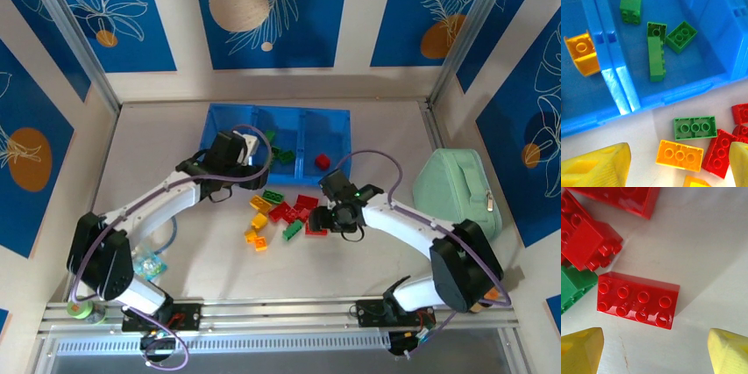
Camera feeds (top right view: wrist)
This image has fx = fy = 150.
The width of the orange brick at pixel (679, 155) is 1.3 inches.
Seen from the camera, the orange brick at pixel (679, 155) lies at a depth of 8.5 inches.
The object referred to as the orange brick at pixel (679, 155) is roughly 2.5 inches long.
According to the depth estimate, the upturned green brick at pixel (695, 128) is 9.2 inches from the camera.
